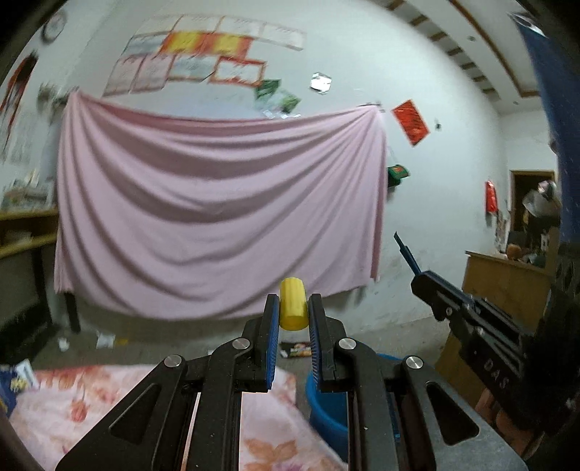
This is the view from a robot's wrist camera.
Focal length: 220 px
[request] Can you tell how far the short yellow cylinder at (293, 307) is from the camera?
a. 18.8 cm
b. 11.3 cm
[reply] b.
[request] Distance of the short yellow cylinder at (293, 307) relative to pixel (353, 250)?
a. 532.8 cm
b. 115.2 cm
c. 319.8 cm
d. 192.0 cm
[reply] b.
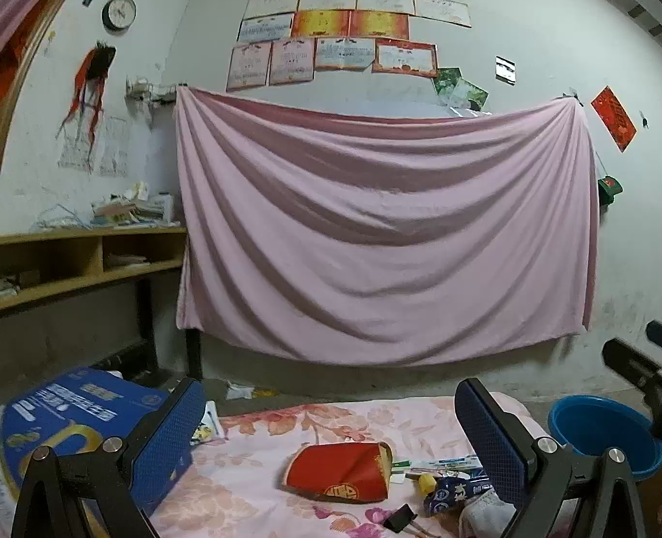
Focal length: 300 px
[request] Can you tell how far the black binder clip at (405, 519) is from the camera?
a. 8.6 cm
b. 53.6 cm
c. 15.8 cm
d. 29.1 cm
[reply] c.
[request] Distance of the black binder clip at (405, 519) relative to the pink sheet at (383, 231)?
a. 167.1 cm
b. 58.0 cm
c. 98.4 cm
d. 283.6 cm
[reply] c.
